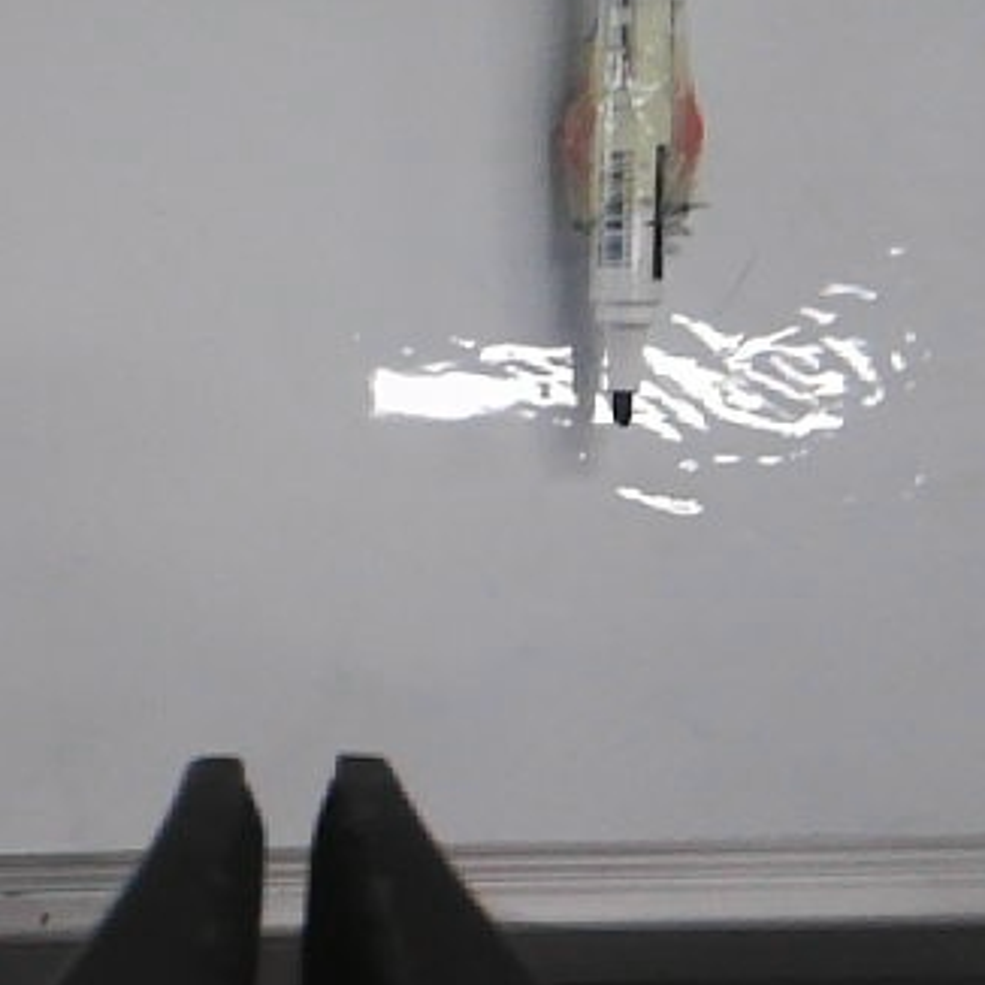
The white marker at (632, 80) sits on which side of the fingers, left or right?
The answer is right.
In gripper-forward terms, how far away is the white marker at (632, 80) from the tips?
It's 8.2in.
